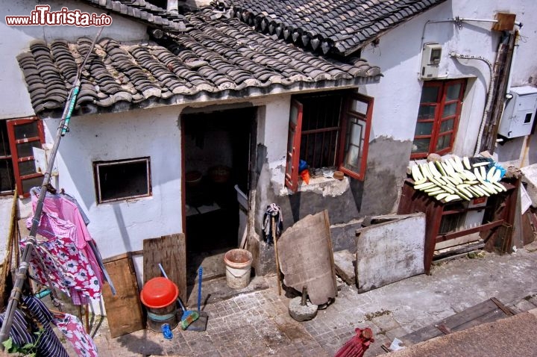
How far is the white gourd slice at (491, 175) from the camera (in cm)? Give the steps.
Endpoints: (493, 166), (491, 182)
Real size ≈ 35.5 cm
Apparent size = sqrt((493 - 491)^2 + (182 - 166)^2) = 16 px
Focal length ≈ 500 px
Distance from the camera = focal length * real size / apparent size = 500 * 35.5 / 16 = 1109.4 cm
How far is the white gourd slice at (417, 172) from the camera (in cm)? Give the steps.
Endpoints: (412, 165), (419, 180)
Real size ≈ 37.3 cm
Apparent size = sqrt((419 - 412)^2 + (180 - 165)^2) = 17 px
Distance from the camera = focal length * real size / apparent size = 500 * 37.3 / 17 = 1097.1 cm
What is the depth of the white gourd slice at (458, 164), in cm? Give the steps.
Endpoints: (455, 155), (460, 172)
Real size ≈ 39.0 cm
Apparent size = sqrt((460 - 455)^2 + (172 - 155)^2) = 18 px
Distance from the camera = focal length * real size / apparent size = 500 * 39.0 / 18 = 1083.3 cm
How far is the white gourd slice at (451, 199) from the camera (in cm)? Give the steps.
Endpoints: (443, 201), (461, 198)
Real size ≈ 35.4 cm
Apparent size = sqrt((461 - 443)^2 + (201 - 198)^2) = 18 px
Distance from the camera = focal length * real size / apparent size = 500 * 35.4 / 18 = 983.3 cm
